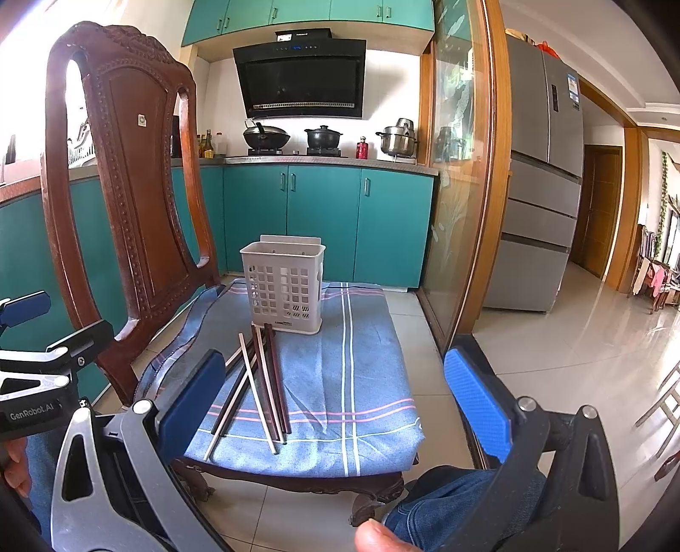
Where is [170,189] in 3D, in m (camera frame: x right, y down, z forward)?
(-0.309, -0.163, 0.399)

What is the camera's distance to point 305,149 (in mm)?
1753

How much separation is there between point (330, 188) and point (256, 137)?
0.601 meters

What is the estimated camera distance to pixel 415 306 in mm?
1487

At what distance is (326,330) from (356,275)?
1.138m

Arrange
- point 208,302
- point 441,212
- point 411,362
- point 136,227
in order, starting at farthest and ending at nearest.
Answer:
point 441,212 → point 411,362 → point 208,302 → point 136,227

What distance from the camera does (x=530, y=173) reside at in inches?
43.91

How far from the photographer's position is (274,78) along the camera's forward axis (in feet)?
4.549

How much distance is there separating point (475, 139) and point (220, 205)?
139.3 centimetres

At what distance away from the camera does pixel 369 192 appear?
55.28 inches

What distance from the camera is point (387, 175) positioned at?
1.357 metres

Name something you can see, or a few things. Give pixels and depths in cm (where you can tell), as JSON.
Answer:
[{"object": "glass sliding door", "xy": [459, 191]}, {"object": "white perforated utensil holder", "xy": [283, 289], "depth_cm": 44.8}, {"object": "blue striped cloth", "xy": [352, 361], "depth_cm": 39.8}]

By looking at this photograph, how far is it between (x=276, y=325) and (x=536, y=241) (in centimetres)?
159.3

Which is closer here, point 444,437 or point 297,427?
point 297,427

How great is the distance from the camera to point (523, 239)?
127.1cm

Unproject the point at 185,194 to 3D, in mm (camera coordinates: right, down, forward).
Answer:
(-717, -389, 1056)

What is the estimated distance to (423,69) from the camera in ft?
4.693
